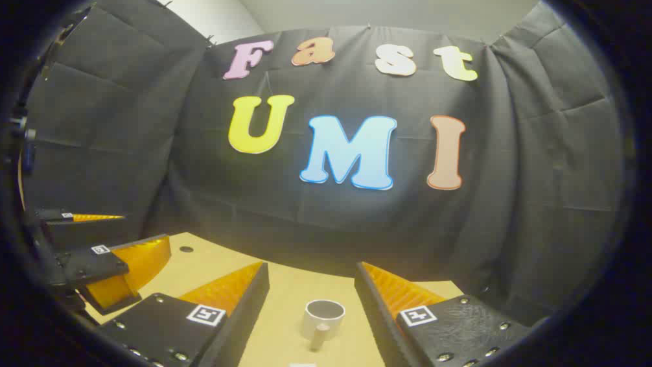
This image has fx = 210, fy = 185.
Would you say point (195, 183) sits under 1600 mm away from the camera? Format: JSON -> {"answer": true}
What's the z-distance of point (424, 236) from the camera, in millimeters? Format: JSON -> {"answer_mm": 680}
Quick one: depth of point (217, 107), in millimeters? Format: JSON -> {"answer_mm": 918}
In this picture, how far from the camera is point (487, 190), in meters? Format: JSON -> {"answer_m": 0.644}
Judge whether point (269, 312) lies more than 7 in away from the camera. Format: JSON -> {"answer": true}
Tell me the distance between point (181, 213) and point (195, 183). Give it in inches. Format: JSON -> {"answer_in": 7.9}
